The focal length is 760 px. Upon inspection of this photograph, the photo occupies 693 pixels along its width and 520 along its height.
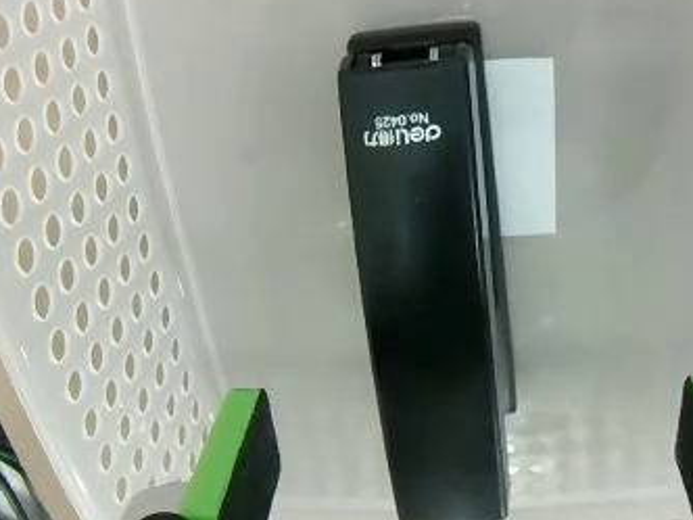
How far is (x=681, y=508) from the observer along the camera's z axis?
0.240m

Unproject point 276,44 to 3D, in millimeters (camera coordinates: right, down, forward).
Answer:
(-19, -54, 189)

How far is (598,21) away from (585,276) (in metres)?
0.073

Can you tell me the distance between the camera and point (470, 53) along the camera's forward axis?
0.495 feet

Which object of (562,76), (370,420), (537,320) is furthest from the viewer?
(370,420)

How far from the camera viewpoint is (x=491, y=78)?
0.183 metres

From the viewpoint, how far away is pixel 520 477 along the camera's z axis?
24.8cm

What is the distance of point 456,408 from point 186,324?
0.099m

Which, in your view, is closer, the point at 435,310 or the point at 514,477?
the point at 435,310

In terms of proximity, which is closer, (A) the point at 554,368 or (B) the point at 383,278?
(B) the point at 383,278

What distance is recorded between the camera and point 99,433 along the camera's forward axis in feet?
0.624

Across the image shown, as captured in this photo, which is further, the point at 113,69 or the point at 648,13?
the point at 113,69

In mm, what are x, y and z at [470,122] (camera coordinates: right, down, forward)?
(25, -28, 152)

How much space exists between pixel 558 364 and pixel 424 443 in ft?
0.221

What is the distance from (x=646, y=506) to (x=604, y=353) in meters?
0.069

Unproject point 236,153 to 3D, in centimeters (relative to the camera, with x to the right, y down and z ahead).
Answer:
(-3.1, -2.9, 20.7)

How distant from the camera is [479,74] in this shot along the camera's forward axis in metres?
0.159

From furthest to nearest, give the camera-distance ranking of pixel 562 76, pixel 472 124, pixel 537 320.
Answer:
pixel 537 320
pixel 562 76
pixel 472 124

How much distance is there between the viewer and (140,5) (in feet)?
0.623

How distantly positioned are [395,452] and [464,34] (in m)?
0.099

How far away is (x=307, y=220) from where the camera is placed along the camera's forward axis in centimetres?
21.3

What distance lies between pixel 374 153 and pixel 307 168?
0.052m

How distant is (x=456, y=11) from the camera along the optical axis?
0.177 m
